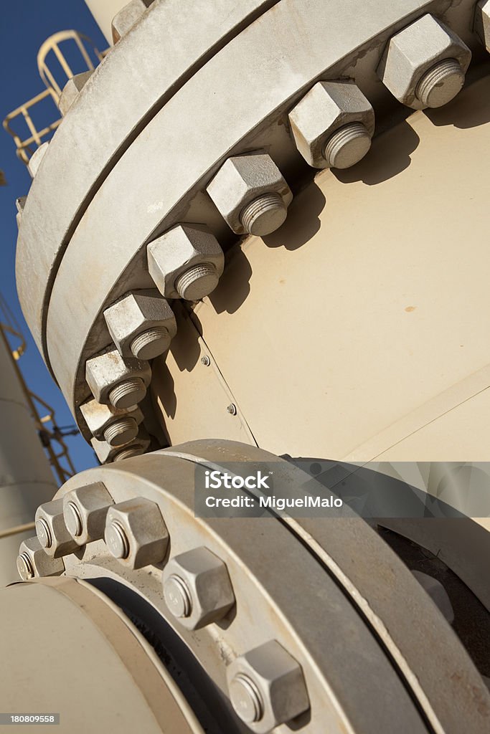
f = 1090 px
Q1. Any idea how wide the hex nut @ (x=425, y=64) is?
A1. 8.0 cm

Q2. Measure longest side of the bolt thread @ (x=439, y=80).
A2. 5.0 cm

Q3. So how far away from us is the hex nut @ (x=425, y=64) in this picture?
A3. 99.0 cm

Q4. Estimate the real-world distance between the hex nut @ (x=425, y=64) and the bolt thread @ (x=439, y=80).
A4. 2.2 cm

